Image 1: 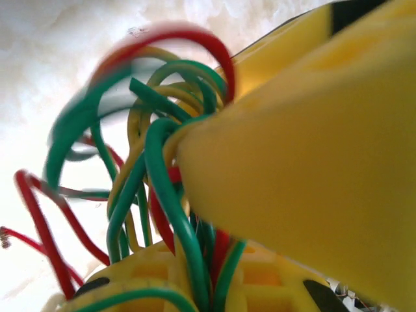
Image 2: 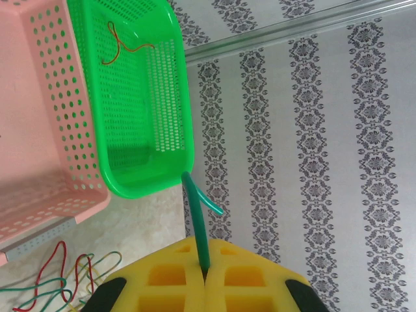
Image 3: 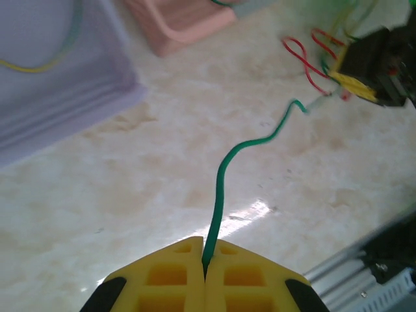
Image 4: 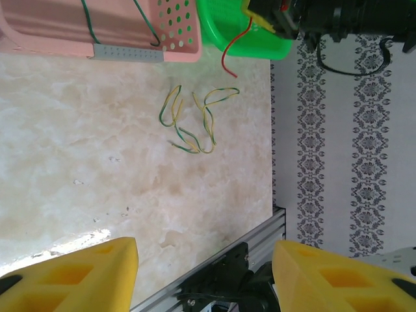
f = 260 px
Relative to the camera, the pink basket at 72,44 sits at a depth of 20 centimeters.
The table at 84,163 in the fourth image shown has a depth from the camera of 30 centimeters.
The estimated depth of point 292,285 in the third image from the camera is 6 centimeters.
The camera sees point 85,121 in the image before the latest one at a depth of 19 centimeters.
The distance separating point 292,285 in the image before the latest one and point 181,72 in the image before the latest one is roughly 27 centimeters.
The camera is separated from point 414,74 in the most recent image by 51 centimeters.
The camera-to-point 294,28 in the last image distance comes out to 29 centimeters.
